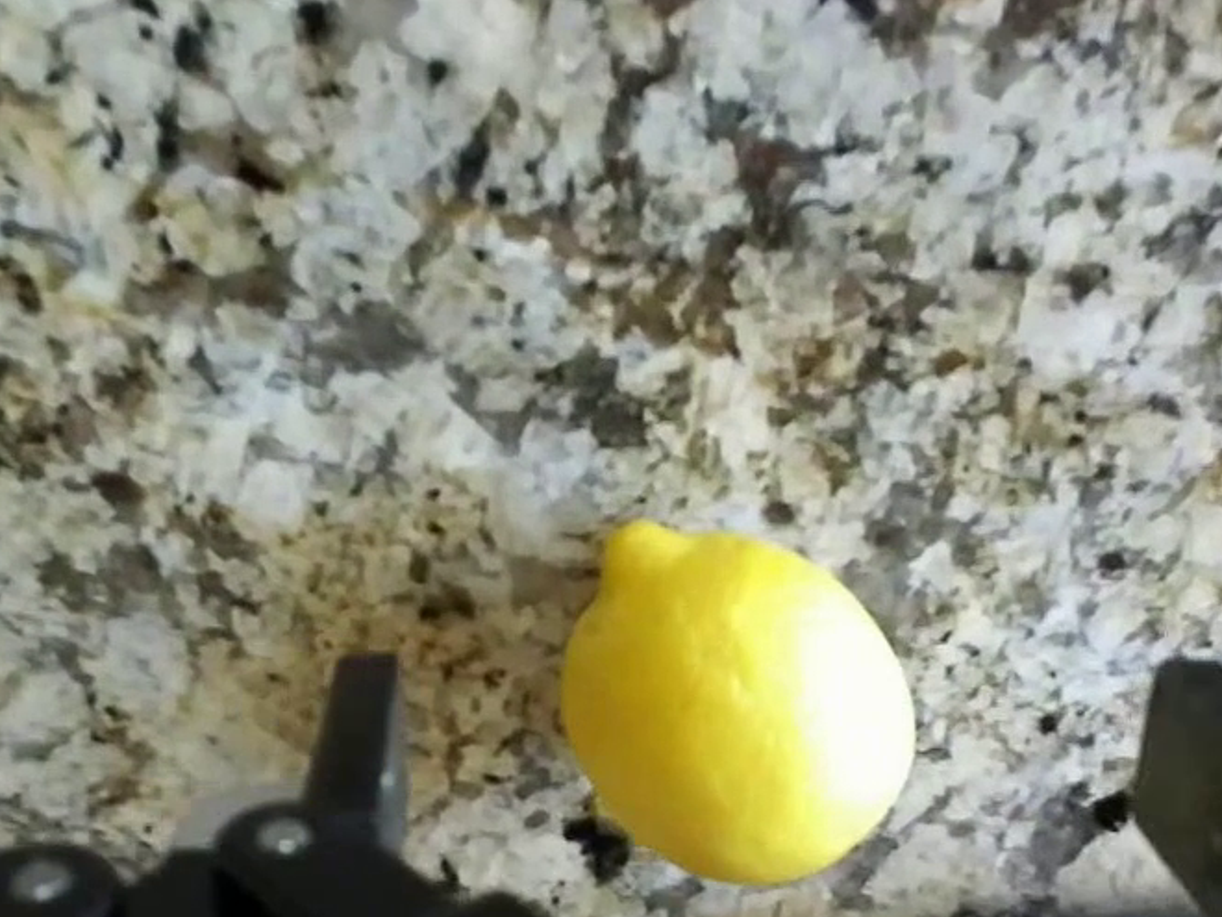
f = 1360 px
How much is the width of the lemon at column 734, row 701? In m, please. 0.061 m.
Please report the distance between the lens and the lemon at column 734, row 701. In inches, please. 8.6 in.
